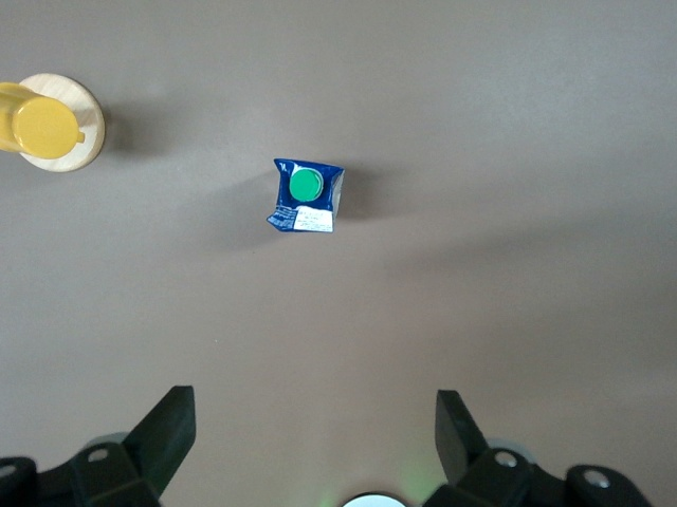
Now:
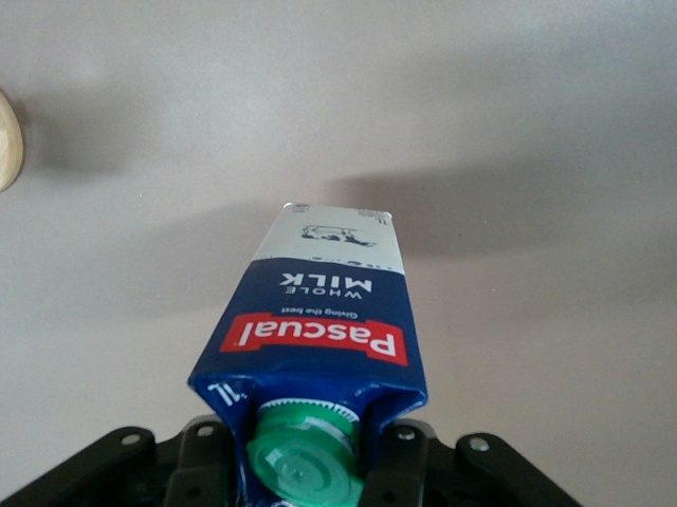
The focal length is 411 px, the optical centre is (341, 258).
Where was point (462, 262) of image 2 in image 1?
[390, 215]
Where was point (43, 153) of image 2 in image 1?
[116, 141]
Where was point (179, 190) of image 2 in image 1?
[204, 166]
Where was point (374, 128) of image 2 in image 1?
[330, 127]
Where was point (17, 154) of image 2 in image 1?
[100, 141]
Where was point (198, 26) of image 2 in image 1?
[225, 66]
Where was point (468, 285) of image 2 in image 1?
[395, 232]
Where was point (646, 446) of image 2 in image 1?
[533, 360]
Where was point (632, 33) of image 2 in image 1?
[473, 75]
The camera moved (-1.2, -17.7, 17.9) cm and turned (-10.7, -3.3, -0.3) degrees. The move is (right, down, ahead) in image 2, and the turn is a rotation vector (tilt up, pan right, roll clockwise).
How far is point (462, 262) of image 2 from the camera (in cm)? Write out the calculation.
In image 1: (390, 215)
Lens distortion: small
Without the rotation = (390, 215) rotated by (10.7, 3.3, 0.3) degrees = (417, 134)
Parallax in y = 134 - 262 = -128 px
Pixels from centre = 134 - 258 = -124 px
Depth = (focal length * move down - pixels from centre * move ahead) / parallax = (411 * (-17.7) - (-124) * 17.9) / (-128) = (-7274.7 - (-2219.6)) / (-128) = -5055.1 / (-128) = 39.5 cm
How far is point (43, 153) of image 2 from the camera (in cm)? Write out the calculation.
In image 1: (116, 141)
Lens distortion: small
Without the rotation = (116, 141) rotated by (10.7, 3.3, 0.3) degrees = (132, 56)
Parallax in y = 56 - 153 = -97 px
Pixels from centre = 56 - 258 = -202 px
Depth = (focal length * move down - pixels from centre * move ahead) / parallax = (411 * (-17.7) - (-202) * 17.9) / (-97) = (-7274.7 - (-3615.8)) / (-97) = -3658.9 / (-97) = 37.7 cm
